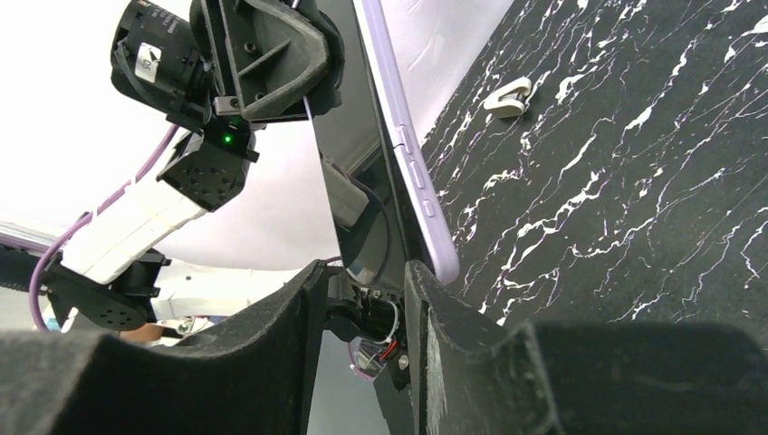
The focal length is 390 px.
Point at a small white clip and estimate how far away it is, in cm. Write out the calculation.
Location: (504, 103)
Endpoints: (490, 111), (531, 90)
Size in pixels = sqrt((531 - 490)**2 + (111 - 90)**2) = 46 px
Physical size ~ 6.0 cm
Depth = focal length * physical size / size in pixels = 390 * 6.0 / 46 = 50.9 cm
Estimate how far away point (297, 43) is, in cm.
19.0
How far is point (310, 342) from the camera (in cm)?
11.8
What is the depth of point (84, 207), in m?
0.685
